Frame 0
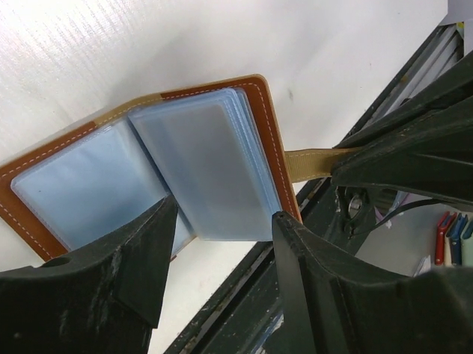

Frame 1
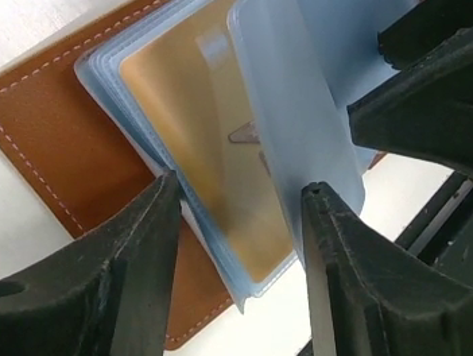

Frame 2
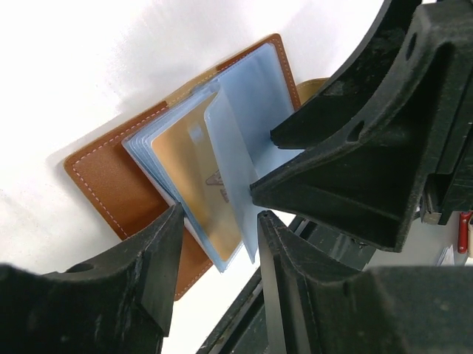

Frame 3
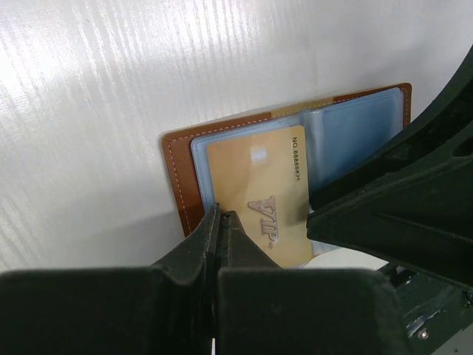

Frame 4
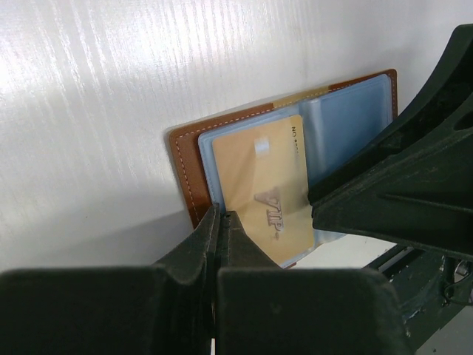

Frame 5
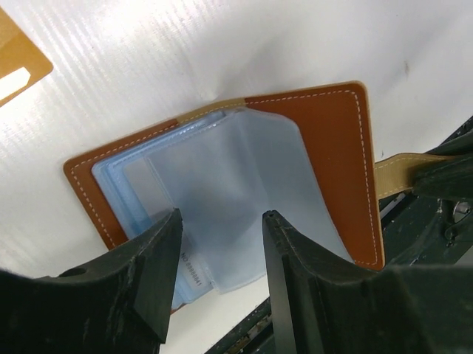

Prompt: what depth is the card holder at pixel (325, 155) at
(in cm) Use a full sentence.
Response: Relative to the camera, the card holder at pixel (325, 155) sits at a depth of 13.2 centimetres.

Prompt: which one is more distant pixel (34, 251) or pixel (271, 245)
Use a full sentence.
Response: Of pixel (34, 251) and pixel (271, 245), the camera is farther from pixel (34, 251).

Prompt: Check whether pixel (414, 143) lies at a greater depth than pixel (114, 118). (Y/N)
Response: Y

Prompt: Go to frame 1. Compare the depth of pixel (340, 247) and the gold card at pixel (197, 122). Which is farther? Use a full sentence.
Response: Checking pixel (340, 247) against the gold card at pixel (197, 122), the farther from the camera turns out to be the gold card at pixel (197, 122).

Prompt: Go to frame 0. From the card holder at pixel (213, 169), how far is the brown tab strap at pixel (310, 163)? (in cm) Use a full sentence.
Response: The card holder at pixel (213, 169) and the brown tab strap at pixel (310, 163) sit about 5.0 centimetres from each other.

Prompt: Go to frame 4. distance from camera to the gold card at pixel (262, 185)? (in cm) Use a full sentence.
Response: The estimated depth of the gold card at pixel (262, 185) from the camera is 15.8 centimetres.

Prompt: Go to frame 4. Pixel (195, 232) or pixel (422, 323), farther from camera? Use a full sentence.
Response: Comparing how far pixel (195, 232) and pixel (422, 323) are from the camera, the farther is pixel (422, 323).

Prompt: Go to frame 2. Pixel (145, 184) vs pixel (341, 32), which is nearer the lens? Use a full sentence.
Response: Depth-wise, of pixel (145, 184) and pixel (341, 32), the nearer is pixel (145, 184).

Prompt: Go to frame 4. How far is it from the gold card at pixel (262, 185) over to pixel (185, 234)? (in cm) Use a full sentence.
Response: The straight-line distance between the gold card at pixel (262, 185) and pixel (185, 234) is 4.9 centimetres.

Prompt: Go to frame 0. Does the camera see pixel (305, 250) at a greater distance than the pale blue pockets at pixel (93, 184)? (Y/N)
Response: N

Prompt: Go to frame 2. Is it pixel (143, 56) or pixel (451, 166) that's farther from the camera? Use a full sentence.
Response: As for pixel (143, 56) and pixel (451, 166), the farther away is pixel (143, 56).

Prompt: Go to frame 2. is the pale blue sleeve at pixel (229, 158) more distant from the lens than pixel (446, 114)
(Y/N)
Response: Y

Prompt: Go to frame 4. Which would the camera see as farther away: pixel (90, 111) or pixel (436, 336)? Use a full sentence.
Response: Of the two, pixel (90, 111) and pixel (436, 336), the farther is pixel (436, 336).

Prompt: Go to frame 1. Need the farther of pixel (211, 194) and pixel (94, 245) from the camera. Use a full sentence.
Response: As for pixel (211, 194) and pixel (94, 245), the farther away is pixel (211, 194).

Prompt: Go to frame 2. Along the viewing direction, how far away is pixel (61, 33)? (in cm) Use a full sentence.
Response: The estimated depth of pixel (61, 33) from the camera is 12.2 centimetres.

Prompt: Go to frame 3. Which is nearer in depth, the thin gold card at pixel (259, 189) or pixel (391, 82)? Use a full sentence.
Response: Of the two, the thin gold card at pixel (259, 189) and pixel (391, 82), the one nearest the camera is the thin gold card at pixel (259, 189).

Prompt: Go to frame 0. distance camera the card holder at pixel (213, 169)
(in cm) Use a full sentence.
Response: The card holder at pixel (213, 169) lies at roughly 15.5 centimetres from the camera.

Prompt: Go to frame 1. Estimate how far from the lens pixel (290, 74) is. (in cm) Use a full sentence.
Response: The estimated depth of pixel (290, 74) from the camera is 14.9 centimetres.

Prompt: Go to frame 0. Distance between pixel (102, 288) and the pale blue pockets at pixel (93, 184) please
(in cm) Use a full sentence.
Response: The estimated distance from the pale blue pockets at pixel (93, 184) to pixel (102, 288) is 9.5 centimetres.

